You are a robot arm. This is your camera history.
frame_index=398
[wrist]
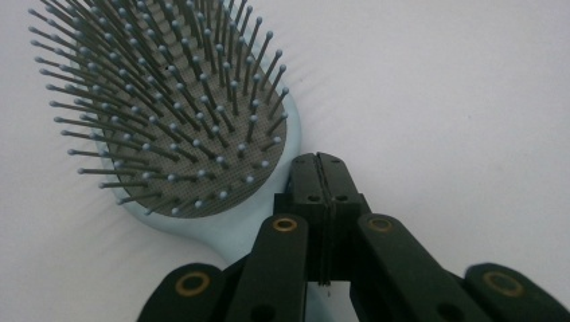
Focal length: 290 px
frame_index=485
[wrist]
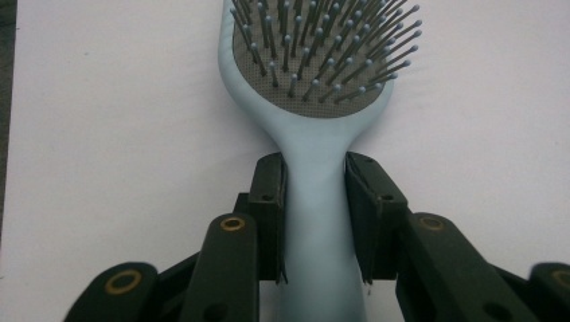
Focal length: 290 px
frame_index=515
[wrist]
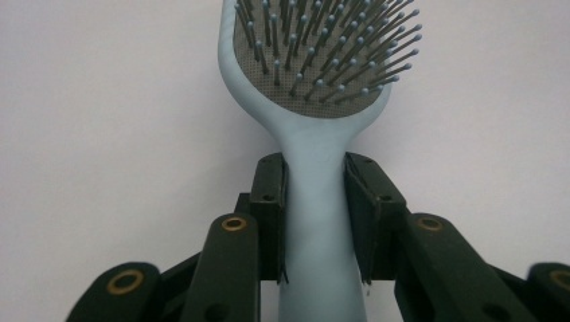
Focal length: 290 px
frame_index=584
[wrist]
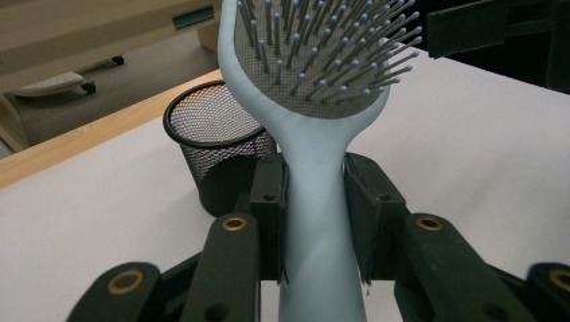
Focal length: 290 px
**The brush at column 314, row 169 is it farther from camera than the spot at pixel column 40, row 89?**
No

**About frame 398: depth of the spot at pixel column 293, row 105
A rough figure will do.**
0.11 m

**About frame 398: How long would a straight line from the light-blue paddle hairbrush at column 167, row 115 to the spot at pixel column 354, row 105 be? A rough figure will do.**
0.08 m

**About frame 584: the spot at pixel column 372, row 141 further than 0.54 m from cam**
No

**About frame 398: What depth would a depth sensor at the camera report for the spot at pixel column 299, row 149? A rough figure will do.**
0.10 m

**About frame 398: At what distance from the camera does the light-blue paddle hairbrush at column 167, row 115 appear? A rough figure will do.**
0.09 m

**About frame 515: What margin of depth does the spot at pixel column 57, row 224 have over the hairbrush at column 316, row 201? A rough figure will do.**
0.05 m

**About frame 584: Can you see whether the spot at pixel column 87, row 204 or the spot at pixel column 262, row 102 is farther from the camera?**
The spot at pixel column 87, row 204

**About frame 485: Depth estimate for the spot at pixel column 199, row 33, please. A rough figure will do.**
0.15 m

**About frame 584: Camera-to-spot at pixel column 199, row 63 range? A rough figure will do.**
1.83 m

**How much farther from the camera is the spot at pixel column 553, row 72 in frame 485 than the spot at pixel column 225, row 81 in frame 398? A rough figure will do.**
0.04 m

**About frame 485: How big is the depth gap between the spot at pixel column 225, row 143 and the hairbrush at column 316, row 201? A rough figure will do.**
0.04 m

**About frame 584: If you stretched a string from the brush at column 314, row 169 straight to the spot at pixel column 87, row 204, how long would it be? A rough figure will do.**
0.29 m

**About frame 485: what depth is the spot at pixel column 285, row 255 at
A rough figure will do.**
0.08 m

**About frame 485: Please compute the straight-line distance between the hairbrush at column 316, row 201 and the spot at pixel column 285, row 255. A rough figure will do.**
0.02 m

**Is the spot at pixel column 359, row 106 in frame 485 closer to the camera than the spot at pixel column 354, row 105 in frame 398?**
Yes

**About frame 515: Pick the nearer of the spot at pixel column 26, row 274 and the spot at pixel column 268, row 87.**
The spot at pixel column 268, row 87

